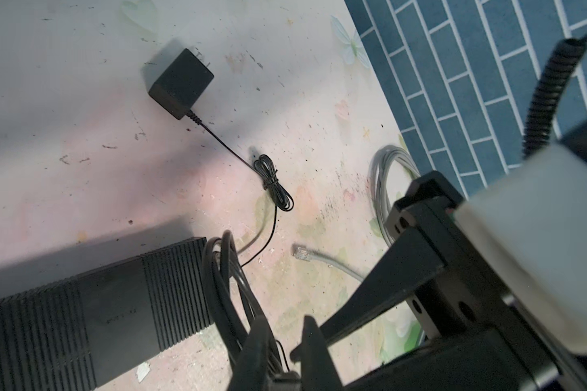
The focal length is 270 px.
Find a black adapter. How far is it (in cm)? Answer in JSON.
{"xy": [186, 77], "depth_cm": 24.7}
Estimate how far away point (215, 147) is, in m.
0.281
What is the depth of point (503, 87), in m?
0.470
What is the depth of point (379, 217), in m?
0.442
